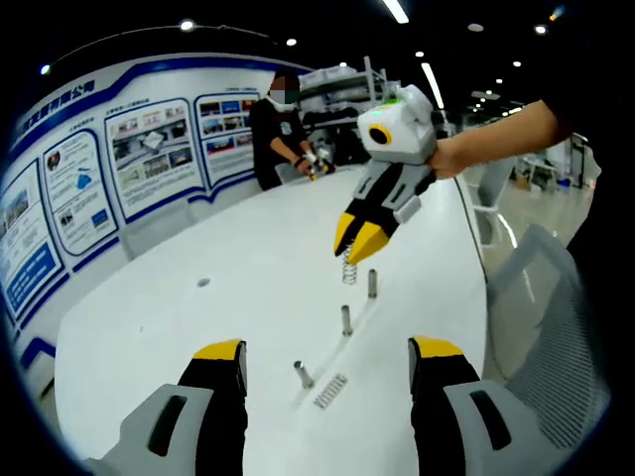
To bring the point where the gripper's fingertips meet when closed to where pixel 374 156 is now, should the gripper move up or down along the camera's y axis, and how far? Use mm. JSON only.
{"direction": "up", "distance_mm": 165}

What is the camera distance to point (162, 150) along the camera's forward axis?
1.456 metres

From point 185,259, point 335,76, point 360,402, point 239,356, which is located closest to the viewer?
point 239,356

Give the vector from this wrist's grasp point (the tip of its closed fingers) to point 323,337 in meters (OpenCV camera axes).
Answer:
(-0.003, 0.088, 0.187)

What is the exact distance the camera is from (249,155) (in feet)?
7.815

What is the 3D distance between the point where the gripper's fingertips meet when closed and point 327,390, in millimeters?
167

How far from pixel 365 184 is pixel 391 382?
254mm

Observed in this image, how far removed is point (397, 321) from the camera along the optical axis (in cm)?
30.7

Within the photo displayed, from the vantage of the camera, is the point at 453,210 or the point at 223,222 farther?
the point at 223,222

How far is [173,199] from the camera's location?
5.564 feet

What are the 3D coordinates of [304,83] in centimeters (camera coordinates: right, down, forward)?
(-25.3, -208.8, 216.9)

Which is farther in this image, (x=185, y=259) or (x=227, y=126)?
(x=227, y=126)

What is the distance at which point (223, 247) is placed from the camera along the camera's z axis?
63.8 cm

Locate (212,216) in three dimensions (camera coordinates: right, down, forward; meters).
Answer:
(-0.582, -0.139, 0.993)

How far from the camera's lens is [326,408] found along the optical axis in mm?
199

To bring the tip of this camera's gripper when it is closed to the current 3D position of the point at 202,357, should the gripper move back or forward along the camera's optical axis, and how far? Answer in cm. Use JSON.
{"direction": "back", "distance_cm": 3.7}

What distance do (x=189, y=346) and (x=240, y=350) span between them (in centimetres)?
31.3

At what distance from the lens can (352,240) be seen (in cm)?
23.5

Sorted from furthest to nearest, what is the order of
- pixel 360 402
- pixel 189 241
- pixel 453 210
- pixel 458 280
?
pixel 189 241 > pixel 453 210 > pixel 458 280 > pixel 360 402

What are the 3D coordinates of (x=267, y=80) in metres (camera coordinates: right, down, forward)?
(-0.794, -2.301, 2.248)

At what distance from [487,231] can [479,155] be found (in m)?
1.070

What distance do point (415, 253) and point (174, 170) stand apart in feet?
7.247

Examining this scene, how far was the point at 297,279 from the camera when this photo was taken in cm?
44.7

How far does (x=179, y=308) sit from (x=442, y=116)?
565.0 centimetres

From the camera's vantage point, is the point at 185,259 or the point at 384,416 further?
the point at 185,259

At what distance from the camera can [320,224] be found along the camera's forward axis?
0.689 meters

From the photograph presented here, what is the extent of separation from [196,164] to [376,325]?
7.578ft
